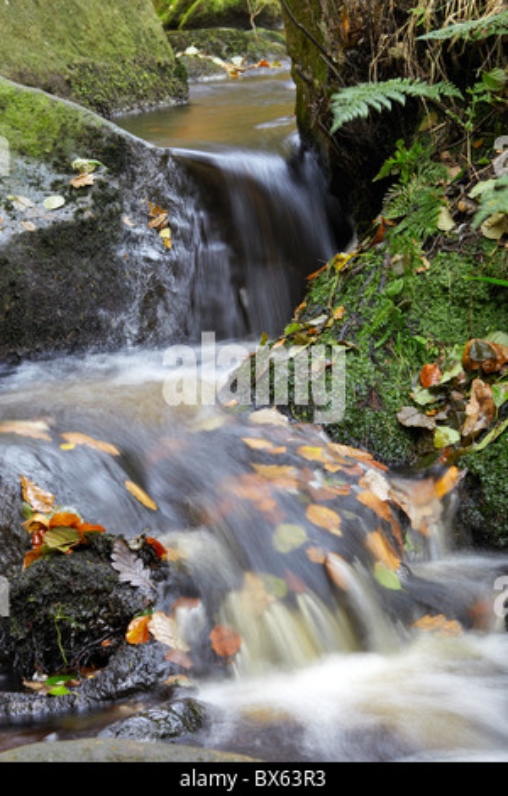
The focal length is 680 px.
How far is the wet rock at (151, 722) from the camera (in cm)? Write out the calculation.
Endpoints: (98, 736), (198, 704)
Physical size ≈ 31.1 cm
Size in pixels = √((198 − 98)² + (736 − 704)²) = 105 px
Distance from the camera = focal length × physical size / size in pixels = 680 × 31.1 / 105 = 201.4 cm
